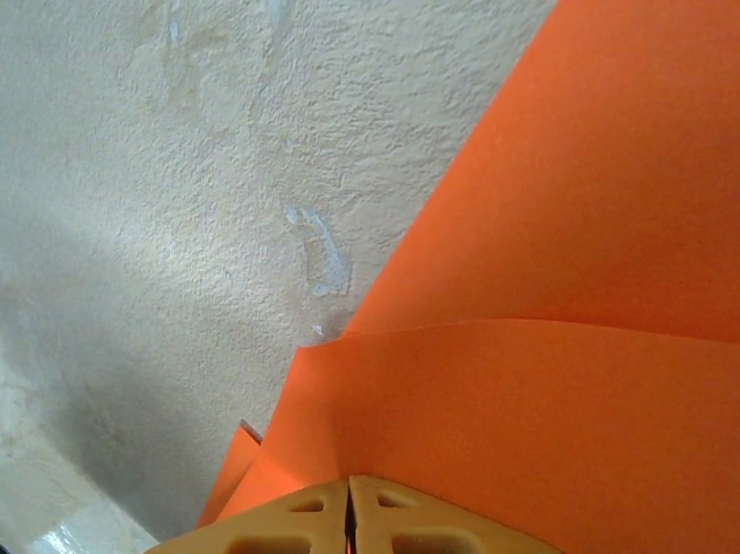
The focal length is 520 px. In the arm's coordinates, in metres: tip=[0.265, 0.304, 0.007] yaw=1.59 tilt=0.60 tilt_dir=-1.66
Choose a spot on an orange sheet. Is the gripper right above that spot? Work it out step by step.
Orange sheet: at (606, 200)
Spot straight below the gripper: (356, 499)
Error right in the picture ≈ 0.033 m
Error up in the picture ≈ 0.057 m
Picture right, in the arm's axes = (cos(yaw), sin(yaw)) = (cos(1.59), sin(1.59)) = (-0.019, 1.000)
Picture up, in the arm's axes = (-sin(yaw), cos(yaw)) = (-1.000, -0.019)
Move = error right * picture right + error up * picture up = 0.033 * (-0.019, 1.000) + 0.057 * (-1.000, -0.019) = (-0.058, 0.032) m
New position = tip + move = (0.265, 0.304) + (-0.058, 0.032) = (0.207, 0.336) m
Distance to move = sqrt((-0.058)^2 + 0.032^2) = 0.066 m
Lined up (within 0.02 m)? 0.066 >= 0.02, so no
